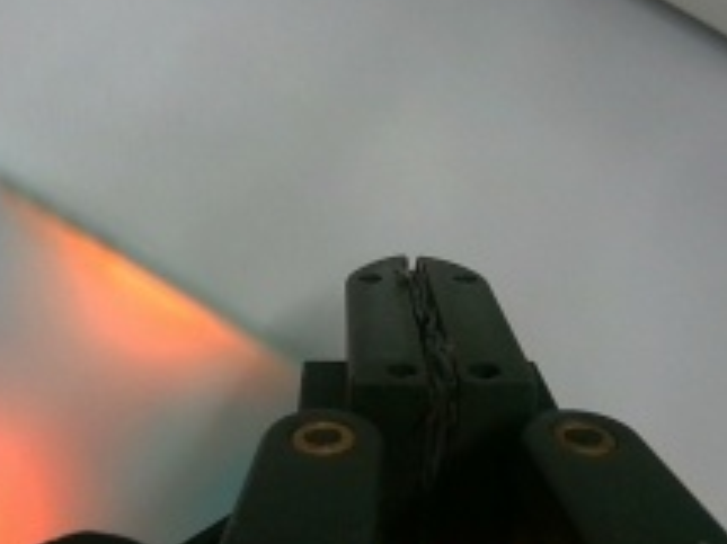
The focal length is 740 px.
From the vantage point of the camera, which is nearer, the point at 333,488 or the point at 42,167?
the point at 333,488

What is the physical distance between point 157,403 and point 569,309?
0.233 feet

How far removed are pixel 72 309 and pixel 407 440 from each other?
67 mm

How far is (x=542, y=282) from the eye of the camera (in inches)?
5.12

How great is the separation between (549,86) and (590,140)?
0.014 metres

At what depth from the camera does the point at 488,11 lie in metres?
0.153

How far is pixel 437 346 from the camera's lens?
83mm

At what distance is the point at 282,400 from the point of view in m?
0.116

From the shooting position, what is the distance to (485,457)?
7.7 cm

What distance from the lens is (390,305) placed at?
0.302 feet

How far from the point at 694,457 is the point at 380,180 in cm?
7.1

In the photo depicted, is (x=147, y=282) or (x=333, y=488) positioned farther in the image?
(x=147, y=282)

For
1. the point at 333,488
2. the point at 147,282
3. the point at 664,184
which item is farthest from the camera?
the point at 664,184

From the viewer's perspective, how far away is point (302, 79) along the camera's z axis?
141mm

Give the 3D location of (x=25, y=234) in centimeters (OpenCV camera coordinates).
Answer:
(-5.7, -0.6, 12.2)

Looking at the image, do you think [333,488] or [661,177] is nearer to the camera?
[333,488]

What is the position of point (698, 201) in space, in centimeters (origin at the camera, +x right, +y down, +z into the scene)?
(6.3, -1.3, 14.1)

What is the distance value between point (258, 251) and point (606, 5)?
92 mm

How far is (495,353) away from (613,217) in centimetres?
6.7

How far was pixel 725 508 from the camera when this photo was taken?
11.8 cm

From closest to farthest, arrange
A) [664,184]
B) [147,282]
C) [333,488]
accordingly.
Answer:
1. [333,488]
2. [147,282]
3. [664,184]

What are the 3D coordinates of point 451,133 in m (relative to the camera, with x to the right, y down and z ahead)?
(0.016, -0.026, 0.140)

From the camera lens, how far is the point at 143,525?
0.348ft
